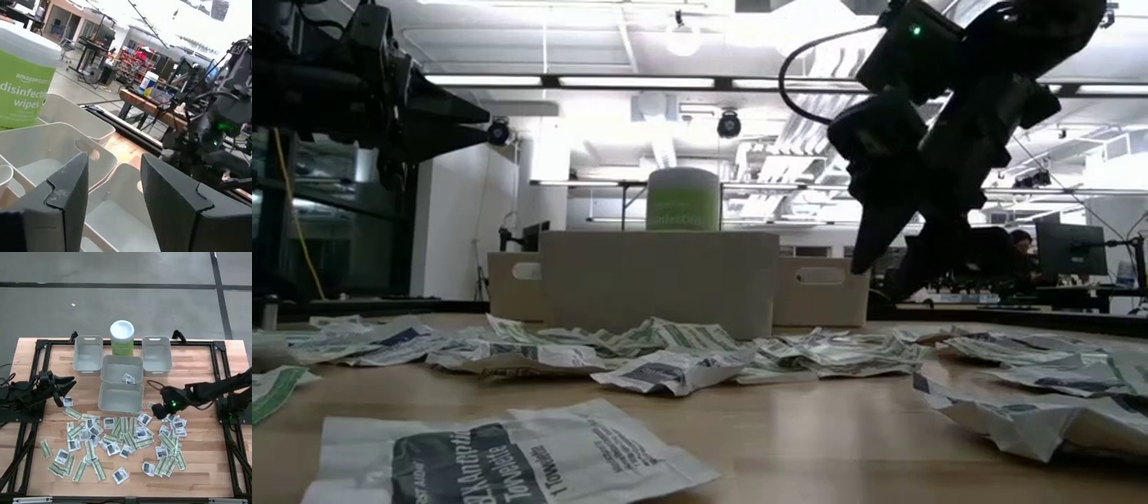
Distance from the claw tips to the bins at <111, 192> is estimated at 32 centimeters.
